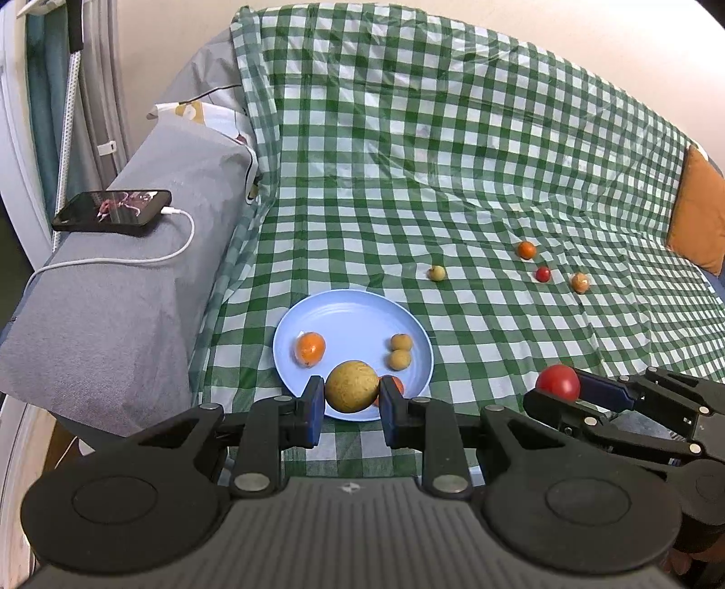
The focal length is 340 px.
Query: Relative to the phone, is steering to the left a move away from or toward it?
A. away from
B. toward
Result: B
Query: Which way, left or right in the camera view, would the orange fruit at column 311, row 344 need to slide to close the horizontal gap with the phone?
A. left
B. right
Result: A
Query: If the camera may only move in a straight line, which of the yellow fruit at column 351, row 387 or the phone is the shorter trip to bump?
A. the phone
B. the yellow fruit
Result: B
